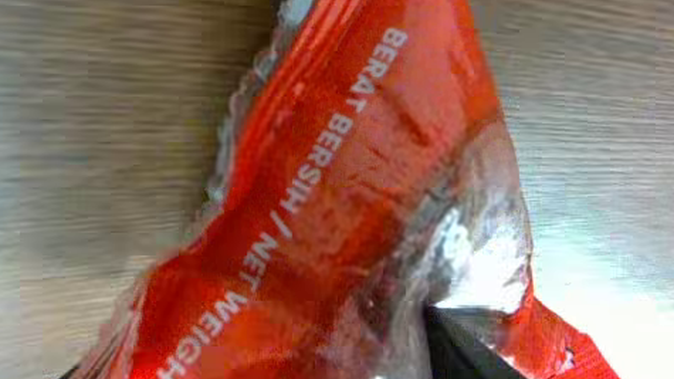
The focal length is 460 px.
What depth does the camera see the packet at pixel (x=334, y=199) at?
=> ~72 mm
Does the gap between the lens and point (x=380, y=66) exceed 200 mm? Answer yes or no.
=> No
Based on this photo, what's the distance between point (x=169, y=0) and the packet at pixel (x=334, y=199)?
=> ~38 mm
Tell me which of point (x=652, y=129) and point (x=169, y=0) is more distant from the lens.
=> Point (x=652, y=129)
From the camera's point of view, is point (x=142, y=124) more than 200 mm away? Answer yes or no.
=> No
